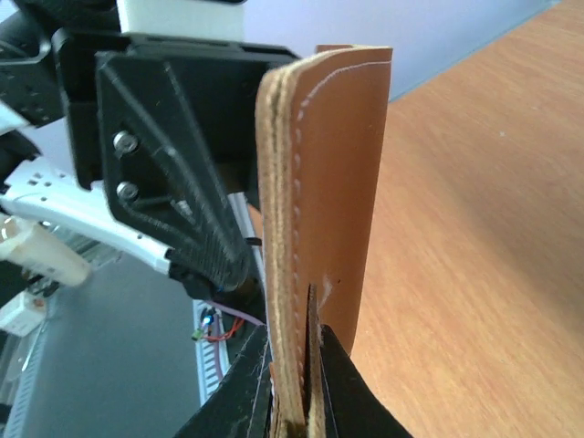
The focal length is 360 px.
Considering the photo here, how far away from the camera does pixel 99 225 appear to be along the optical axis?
39.9cm

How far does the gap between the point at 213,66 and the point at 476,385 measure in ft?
1.191

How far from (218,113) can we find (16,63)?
0.140 metres

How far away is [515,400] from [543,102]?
40.8cm

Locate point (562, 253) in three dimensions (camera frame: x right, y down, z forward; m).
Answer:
(0.288, 0.039, 0.374)

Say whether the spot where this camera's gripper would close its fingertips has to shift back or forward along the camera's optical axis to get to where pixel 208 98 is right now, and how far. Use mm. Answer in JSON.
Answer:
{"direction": "forward", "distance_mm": 42}

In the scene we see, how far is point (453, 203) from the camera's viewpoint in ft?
1.547

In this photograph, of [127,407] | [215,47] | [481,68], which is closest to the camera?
[215,47]

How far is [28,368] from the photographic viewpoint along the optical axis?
25.80 inches

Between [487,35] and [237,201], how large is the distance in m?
0.595

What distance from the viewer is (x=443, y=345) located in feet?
1.220

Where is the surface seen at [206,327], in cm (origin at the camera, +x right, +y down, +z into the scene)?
(-11.6, 15.5, 50.2)

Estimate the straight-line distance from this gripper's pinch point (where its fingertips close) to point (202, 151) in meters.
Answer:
0.060

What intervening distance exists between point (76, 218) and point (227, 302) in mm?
209

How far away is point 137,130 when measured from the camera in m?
0.113

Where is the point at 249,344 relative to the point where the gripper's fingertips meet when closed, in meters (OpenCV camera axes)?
(-0.009, -0.006, -0.017)

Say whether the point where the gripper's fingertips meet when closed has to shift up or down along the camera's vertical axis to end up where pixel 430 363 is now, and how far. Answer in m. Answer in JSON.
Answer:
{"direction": "down", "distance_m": 0.118}

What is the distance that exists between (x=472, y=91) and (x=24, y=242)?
0.806m

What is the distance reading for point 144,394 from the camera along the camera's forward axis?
502 millimetres

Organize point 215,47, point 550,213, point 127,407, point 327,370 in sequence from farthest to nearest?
point 127,407, point 550,213, point 215,47, point 327,370

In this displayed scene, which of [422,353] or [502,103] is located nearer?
[422,353]

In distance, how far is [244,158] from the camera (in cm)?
16.6

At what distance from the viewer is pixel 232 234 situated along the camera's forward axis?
0.098 meters

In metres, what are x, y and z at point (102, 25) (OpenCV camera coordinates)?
(-0.091, -0.093, 0.173)

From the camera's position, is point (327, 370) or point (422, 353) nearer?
point (327, 370)

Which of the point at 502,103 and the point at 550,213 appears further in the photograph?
the point at 502,103

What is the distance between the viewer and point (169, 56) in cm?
12.2
